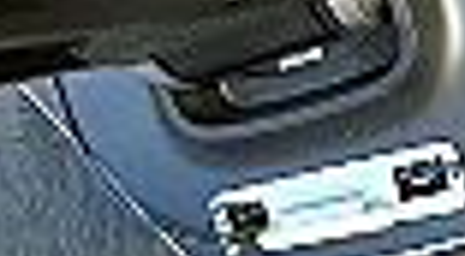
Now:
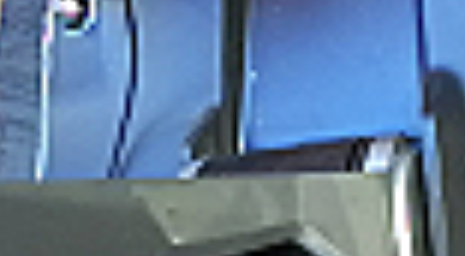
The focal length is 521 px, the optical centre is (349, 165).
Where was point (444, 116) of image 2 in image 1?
out of view
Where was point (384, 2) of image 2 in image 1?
out of view
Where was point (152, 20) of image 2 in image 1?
out of view
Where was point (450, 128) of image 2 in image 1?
out of view
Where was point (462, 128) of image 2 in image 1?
out of view
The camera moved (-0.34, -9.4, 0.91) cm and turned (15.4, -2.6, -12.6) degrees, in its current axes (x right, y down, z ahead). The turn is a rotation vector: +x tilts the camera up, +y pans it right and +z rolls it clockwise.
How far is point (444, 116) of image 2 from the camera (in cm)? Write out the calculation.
Match in image 1: out of view, so can't triangulate
Estimated depth ≈ 40.4 cm
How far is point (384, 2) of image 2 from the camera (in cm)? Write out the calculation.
Match in image 1: out of view, so can't triangulate
Estimated depth ≈ 47.1 cm
